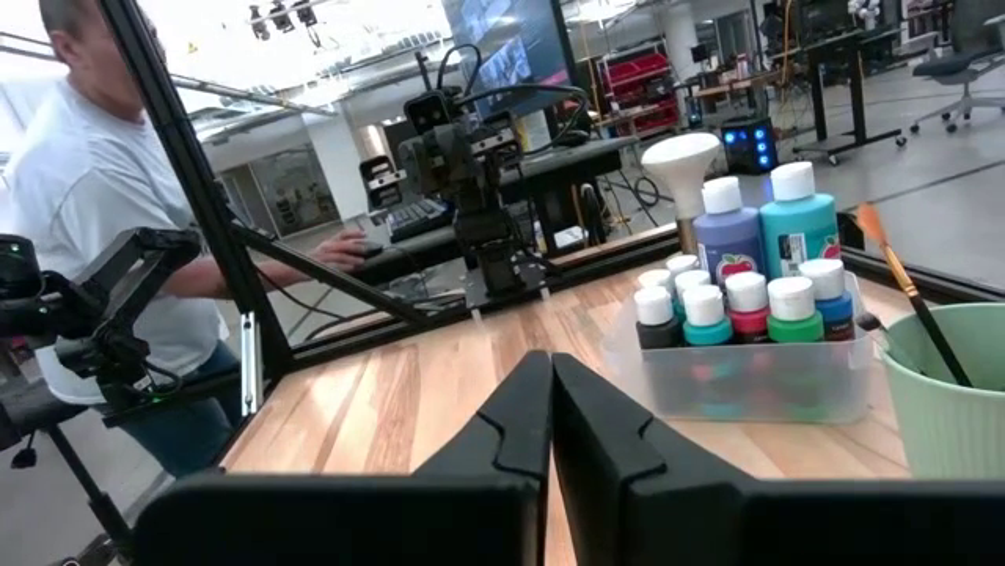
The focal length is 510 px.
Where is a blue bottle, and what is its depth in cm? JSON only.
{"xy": [801, 214], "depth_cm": 36.6}
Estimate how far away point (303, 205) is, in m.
4.778
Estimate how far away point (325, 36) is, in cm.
432.0
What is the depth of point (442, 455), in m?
0.065
